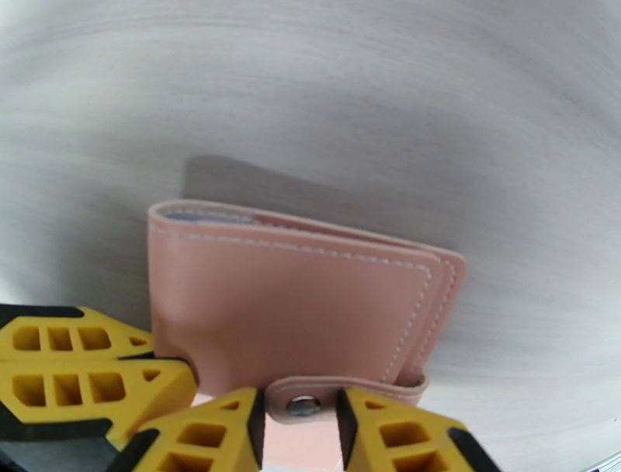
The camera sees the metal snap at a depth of eight centimetres.
